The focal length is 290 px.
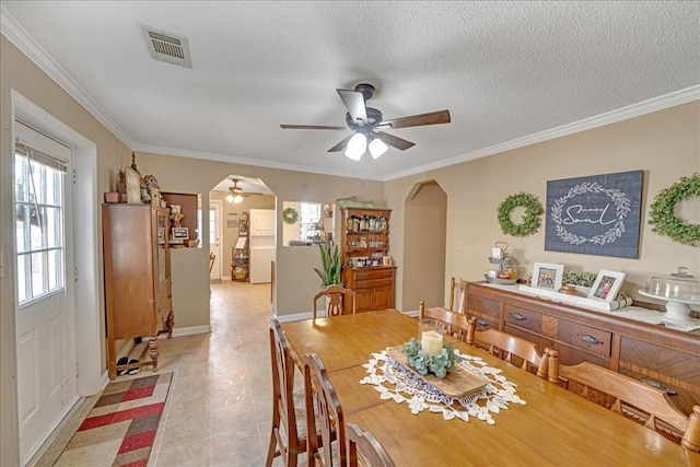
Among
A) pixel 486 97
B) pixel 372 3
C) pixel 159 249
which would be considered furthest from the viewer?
pixel 159 249

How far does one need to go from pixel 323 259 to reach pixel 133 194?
2.55m

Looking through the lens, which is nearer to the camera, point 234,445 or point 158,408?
point 234,445

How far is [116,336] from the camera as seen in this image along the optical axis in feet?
8.66

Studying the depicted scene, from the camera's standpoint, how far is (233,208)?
7613 mm

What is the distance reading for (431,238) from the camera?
4.96 m

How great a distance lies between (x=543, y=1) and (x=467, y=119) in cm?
131

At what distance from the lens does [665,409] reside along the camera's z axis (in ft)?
3.22

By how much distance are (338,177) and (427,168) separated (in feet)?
4.67

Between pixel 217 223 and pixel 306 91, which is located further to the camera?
pixel 217 223

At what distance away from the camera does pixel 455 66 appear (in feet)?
5.50

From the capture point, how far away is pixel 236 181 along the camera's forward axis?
6.00 metres

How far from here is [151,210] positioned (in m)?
2.70

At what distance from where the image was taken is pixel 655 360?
168 cm

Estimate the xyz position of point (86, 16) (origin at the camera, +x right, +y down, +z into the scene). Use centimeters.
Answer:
(-122, -100, 132)

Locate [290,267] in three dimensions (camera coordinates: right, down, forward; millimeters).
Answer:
(-916, 521, 4395)

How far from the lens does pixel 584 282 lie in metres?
2.34

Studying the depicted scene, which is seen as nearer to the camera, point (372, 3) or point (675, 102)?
point (372, 3)

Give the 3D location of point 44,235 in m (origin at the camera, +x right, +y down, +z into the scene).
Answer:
(-2.08, 0.01, 1.94)

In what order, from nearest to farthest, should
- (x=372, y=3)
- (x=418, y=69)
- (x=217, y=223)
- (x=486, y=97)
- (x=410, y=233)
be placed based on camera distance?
(x=372, y=3), (x=418, y=69), (x=486, y=97), (x=410, y=233), (x=217, y=223)

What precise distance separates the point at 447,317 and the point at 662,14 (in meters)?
1.85

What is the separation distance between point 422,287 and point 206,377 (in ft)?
11.3

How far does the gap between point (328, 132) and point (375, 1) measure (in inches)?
65.2
